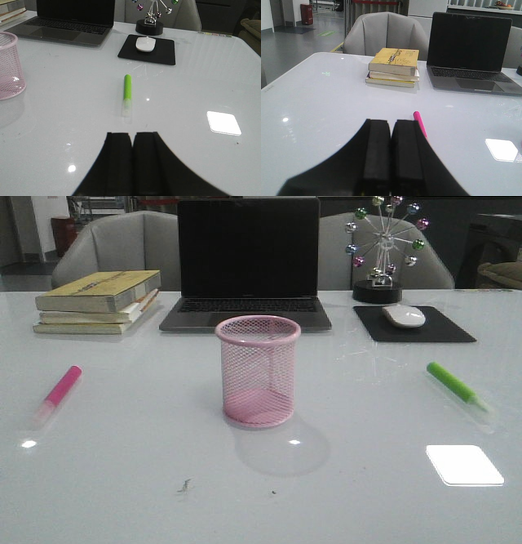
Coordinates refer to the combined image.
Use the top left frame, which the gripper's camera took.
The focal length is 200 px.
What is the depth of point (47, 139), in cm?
30.4
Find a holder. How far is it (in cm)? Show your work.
Pixel: (8, 65)
Edges: (12, 34), (12, 96)
Apparent size = 96 - 34 = 62 px
Actual size ~ 11.5 cm
Distance = focal length * actual size / apparent size = 200 * 11.5 / 62 = 37.1 cm
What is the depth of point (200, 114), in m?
0.386
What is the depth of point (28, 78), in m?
0.436
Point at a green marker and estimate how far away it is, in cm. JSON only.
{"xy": [127, 92], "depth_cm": 40.2}
